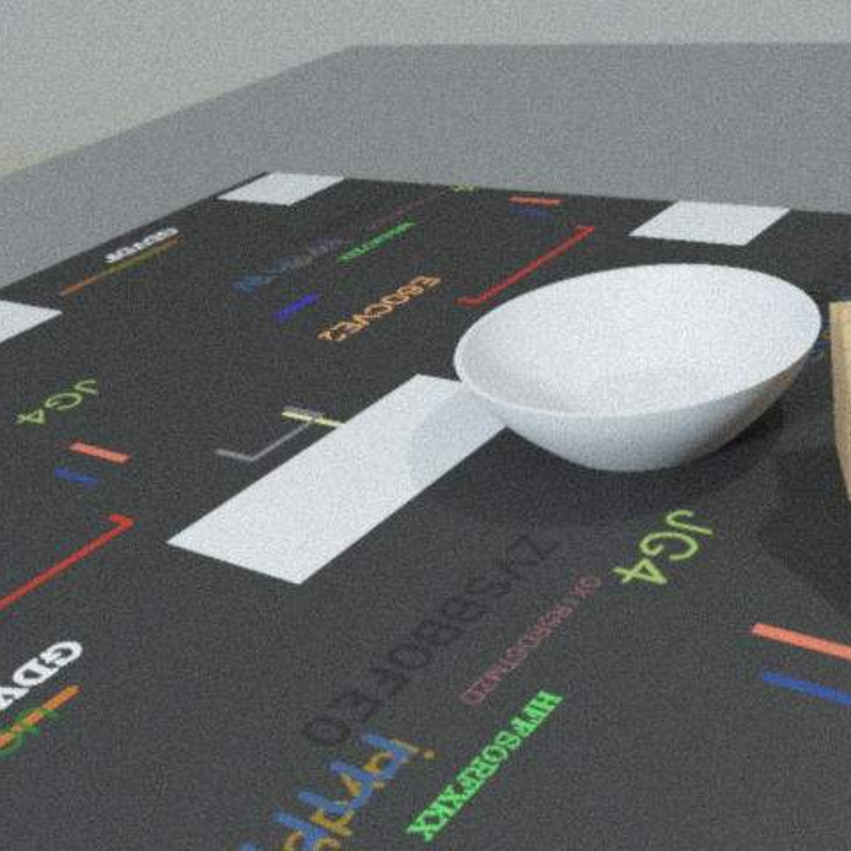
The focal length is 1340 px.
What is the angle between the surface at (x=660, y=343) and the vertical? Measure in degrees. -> 44
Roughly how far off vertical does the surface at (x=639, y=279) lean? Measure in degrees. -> 24
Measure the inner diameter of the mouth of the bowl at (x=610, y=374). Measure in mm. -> 148
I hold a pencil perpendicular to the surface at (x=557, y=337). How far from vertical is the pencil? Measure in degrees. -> 51
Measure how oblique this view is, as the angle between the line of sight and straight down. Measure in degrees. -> 64
